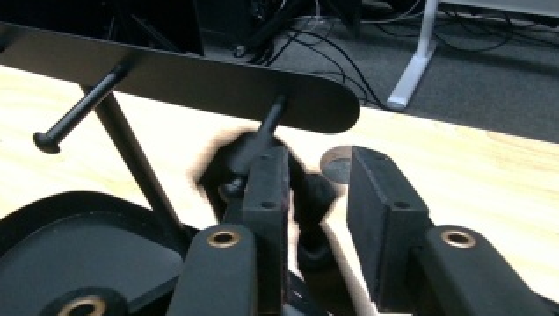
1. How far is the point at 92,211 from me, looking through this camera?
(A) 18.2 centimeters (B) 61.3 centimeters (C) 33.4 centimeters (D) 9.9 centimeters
(C)
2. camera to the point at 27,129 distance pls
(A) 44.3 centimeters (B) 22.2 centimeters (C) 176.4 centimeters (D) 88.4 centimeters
(A)
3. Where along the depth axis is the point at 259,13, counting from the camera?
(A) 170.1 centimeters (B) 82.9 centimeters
(A)
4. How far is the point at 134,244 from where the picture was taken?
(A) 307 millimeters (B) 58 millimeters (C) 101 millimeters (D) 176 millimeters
(A)
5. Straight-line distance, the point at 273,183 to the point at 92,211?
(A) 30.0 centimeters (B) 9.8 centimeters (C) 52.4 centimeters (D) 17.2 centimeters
(A)
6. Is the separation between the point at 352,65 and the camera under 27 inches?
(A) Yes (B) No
(B)
